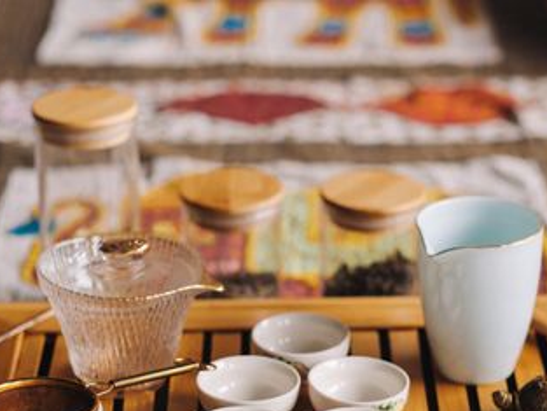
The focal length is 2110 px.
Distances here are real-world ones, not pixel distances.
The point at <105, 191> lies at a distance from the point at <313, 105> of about 0.24 m.
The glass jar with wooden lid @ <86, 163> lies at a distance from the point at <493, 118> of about 0.34 m.
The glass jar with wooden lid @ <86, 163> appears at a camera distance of 1.62 m.
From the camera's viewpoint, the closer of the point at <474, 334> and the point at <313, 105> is the point at <474, 334>.
